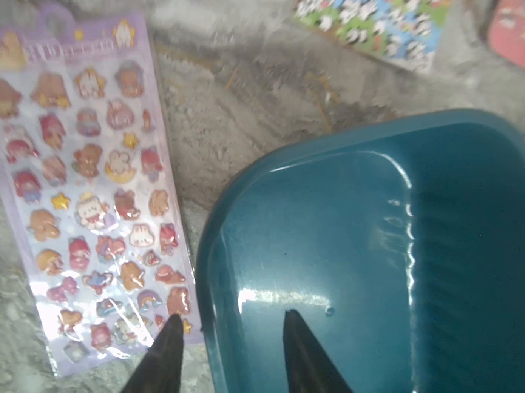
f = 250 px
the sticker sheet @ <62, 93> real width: 9.5 cm
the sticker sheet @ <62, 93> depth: 14.0 cm
